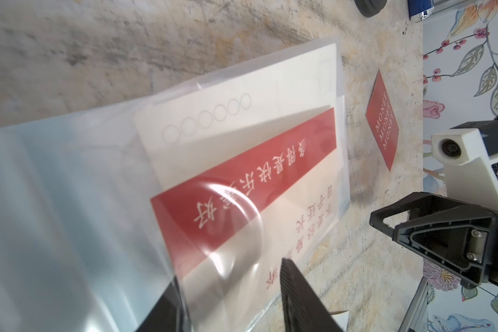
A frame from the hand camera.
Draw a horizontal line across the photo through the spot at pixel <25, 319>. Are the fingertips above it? yes
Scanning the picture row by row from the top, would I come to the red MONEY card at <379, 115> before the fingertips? yes
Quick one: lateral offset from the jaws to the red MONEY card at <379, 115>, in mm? 223 to the right
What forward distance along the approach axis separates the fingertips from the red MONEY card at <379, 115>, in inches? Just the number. 10.0
